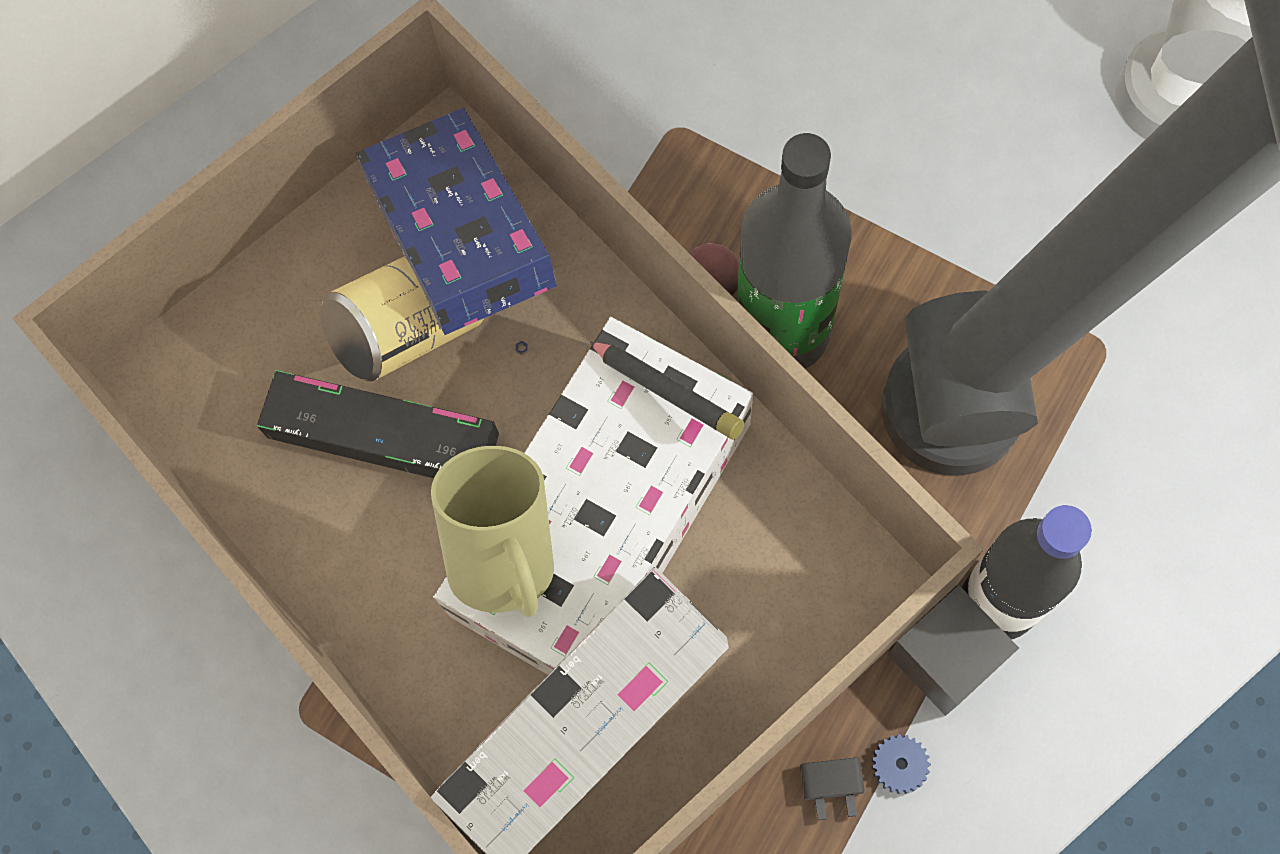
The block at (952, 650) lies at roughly 1.12 m from the camera.
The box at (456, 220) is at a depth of 1.18 m.
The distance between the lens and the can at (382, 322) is 1.17 m.
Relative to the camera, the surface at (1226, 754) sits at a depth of 2.06 m.
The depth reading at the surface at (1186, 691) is 1.17 m.
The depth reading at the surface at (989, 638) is 1.12 m.
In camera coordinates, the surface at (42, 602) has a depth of 1.22 m.
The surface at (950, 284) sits 1.27 m from the camera.
